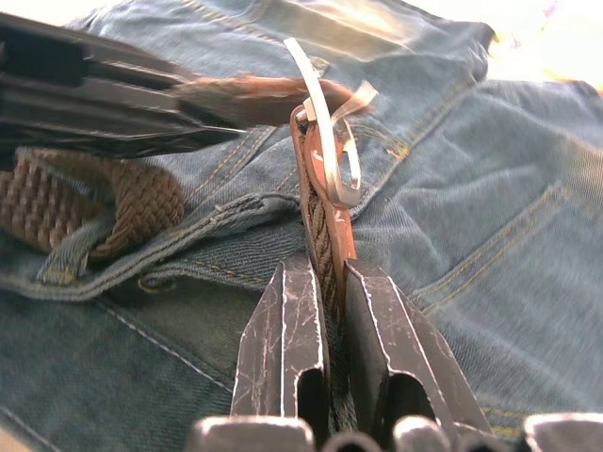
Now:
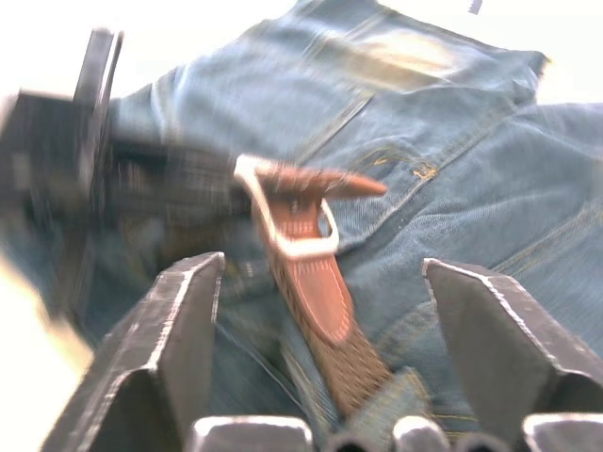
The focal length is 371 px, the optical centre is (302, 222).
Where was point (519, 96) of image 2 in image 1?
[477, 69]
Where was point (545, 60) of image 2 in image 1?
[492, 34]
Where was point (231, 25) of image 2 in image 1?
out of view
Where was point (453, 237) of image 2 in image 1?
[436, 223]
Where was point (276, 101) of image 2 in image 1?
[223, 66]
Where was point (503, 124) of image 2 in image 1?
[467, 99]
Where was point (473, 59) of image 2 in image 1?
[422, 29]
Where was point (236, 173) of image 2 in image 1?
moved
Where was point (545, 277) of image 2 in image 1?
[526, 260]
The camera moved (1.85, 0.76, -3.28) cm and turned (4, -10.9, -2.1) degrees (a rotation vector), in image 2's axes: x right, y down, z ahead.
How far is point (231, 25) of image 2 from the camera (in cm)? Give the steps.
Same point in image 1: out of view, so can't triangulate
Depth ≈ 37.3 cm
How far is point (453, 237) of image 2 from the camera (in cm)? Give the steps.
Same point in image 1: (436, 223)
Lens distortion: small
Corrected for the turn = (436, 223) rotated by (-4, 10.9, 2.1) degrees = (523, 257)
Parallax in x = 523 − 453 = 70 px
Pixels from centre = 523 − 302 = 221 px
Depth = (focal length × move right − pixels from centre × move ahead) ÷ parallax = (371 × 1.85 − 221 × (-3.28)) ÷ 70 = (686.35 − (-724.88)) ÷ 70 = 1411.23 ÷ 70 = 20.2 cm
